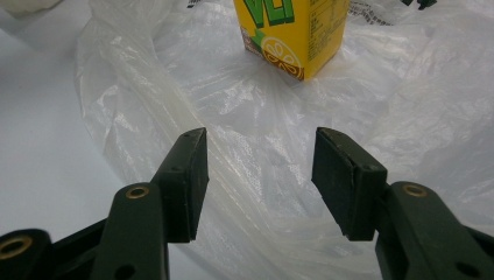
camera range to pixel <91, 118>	0.208 m
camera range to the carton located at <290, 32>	0.147 m
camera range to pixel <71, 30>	0.273 m
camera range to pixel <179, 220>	0.074 m
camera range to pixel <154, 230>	0.055 m
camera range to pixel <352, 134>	0.156 m
